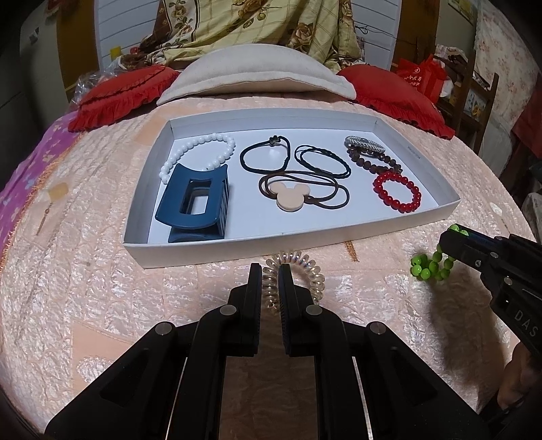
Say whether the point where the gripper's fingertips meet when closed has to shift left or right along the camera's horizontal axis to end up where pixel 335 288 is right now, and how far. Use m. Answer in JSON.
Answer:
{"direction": "right", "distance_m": 0.048}

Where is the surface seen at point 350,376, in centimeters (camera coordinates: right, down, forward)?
(2.4, 4.4, 4.4)

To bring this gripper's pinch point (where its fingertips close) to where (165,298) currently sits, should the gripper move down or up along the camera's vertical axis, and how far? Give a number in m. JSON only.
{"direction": "down", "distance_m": 0.018}

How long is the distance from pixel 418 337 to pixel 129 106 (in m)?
0.560

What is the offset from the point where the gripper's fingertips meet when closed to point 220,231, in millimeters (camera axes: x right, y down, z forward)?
(-35, -28, 19)

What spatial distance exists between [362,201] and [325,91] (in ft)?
1.191

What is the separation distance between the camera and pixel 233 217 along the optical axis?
0.566 feet

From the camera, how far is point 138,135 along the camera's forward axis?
0.252 metres

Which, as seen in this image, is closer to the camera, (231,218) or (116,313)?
(116,313)

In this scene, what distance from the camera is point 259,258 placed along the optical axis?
14.8 centimetres

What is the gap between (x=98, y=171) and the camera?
0.635 feet

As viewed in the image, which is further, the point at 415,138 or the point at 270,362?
the point at 415,138

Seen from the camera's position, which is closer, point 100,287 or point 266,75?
point 100,287

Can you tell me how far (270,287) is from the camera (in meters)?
0.123

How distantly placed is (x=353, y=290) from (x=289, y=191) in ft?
0.331

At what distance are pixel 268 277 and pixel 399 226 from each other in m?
0.130

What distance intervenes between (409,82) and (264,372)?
1.383 meters

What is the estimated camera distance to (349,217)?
17.8cm

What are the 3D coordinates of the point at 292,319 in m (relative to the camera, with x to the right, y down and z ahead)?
(0.010, 0.038, 0.076)

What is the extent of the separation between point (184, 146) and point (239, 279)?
184 mm

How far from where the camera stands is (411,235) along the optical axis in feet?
0.555

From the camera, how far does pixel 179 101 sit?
1.116ft

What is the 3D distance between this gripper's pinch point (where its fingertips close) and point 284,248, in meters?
0.025

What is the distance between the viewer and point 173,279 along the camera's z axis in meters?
0.135

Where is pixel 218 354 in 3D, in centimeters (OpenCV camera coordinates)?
(-1.6, 4.3, 5.6)

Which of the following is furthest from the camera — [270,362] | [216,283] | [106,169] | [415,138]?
[415,138]

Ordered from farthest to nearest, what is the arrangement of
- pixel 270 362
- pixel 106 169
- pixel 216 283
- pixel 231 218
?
1. pixel 106 169
2. pixel 231 218
3. pixel 216 283
4. pixel 270 362
